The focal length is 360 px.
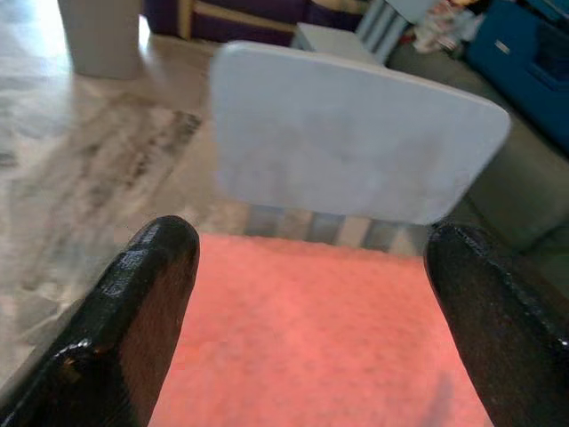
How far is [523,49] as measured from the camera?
96.1cm

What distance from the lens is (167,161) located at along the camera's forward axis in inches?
44.89

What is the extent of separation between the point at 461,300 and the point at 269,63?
32.9 cm

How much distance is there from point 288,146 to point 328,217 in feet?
0.428

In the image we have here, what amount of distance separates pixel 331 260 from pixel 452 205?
0.204m

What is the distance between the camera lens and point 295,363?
349mm

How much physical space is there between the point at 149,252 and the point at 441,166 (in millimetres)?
454

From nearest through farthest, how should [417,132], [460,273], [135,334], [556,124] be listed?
[135,334] < [460,273] < [417,132] < [556,124]

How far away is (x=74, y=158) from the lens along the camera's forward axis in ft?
3.441

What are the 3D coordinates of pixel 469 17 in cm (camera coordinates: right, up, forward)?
(58.4, 63.4, 116.2)

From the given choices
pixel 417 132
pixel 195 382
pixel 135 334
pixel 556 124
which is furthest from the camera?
pixel 556 124

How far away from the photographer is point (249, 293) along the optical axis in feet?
1.265

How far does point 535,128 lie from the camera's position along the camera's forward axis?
921mm

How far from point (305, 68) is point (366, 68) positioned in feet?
0.216

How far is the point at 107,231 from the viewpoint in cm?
92.8

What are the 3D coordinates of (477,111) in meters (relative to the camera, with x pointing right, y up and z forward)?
(0.221, 0.120, 0.422)

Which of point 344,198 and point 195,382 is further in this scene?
point 344,198

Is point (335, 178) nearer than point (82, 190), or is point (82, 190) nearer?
point (335, 178)

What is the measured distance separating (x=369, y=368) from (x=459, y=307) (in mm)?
311

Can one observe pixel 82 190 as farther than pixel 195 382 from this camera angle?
Yes

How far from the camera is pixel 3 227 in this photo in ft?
2.841

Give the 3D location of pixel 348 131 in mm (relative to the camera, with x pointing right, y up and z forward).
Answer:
(69, 95, 416)

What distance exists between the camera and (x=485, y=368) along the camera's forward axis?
7.5 cm
